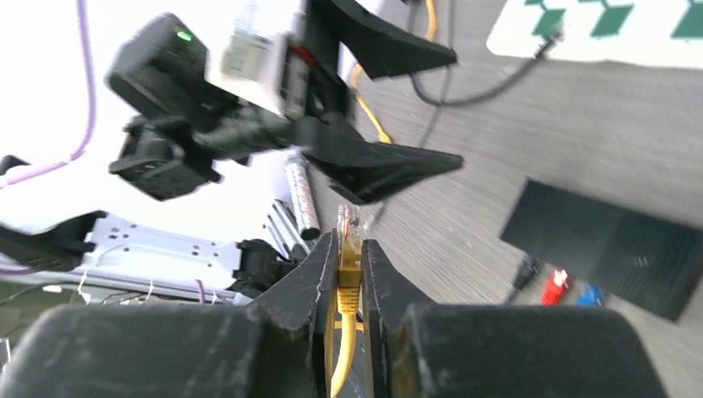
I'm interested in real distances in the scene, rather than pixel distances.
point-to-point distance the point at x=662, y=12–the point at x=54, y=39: 83.4 cm.
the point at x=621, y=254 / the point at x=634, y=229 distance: 2.1 cm.
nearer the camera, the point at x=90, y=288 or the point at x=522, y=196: The point at x=522, y=196.
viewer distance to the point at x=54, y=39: 62.3 cm.
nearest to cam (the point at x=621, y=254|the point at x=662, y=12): The point at x=621, y=254.
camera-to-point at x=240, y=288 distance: 56.9 cm.
